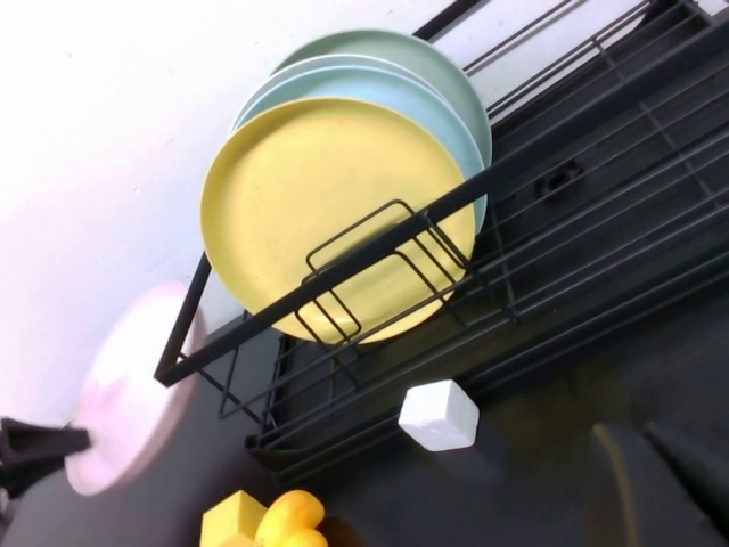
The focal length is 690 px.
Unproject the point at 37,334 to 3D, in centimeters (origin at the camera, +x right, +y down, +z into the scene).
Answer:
(-38.4, 5.4, 82.4)

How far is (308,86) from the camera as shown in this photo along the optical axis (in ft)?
1.518

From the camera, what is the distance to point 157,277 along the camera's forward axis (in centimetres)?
78.7

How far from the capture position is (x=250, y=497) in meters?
0.484

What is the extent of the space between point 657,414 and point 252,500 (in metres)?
0.272

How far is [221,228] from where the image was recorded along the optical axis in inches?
19.53

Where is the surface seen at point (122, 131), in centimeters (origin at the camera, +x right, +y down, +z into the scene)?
(-23.5, -15.5, 68.4)

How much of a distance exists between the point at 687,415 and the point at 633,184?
189mm

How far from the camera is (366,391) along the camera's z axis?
0.494 meters

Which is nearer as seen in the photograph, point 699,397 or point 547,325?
point 699,397

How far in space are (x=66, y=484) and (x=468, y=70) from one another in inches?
22.88

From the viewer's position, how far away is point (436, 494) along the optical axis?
1.366 ft

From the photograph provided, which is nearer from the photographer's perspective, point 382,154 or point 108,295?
point 382,154

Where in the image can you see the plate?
(131, 386)

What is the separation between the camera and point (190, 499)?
0.560m

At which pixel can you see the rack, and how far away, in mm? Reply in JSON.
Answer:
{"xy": [592, 285], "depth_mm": 436}

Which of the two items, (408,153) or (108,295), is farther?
(108,295)

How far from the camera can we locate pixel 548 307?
17.55 inches

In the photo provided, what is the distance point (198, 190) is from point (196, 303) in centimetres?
23.7
